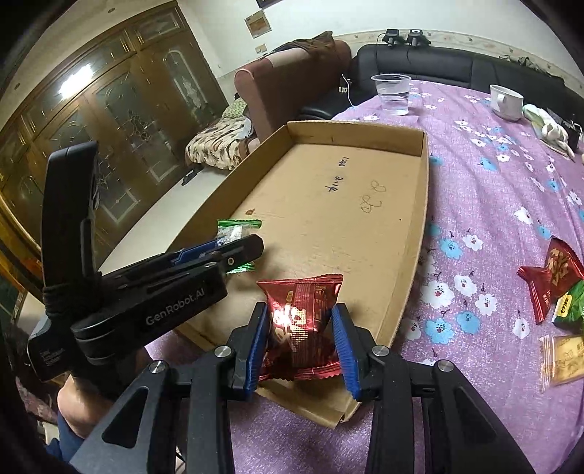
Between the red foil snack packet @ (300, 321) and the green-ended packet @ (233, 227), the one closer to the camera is the red foil snack packet.
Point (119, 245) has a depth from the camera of 215.7 centimeters.
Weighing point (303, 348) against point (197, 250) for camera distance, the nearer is point (303, 348).
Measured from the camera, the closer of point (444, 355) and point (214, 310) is point (444, 355).
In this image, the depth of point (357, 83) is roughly 118.7 centimeters.
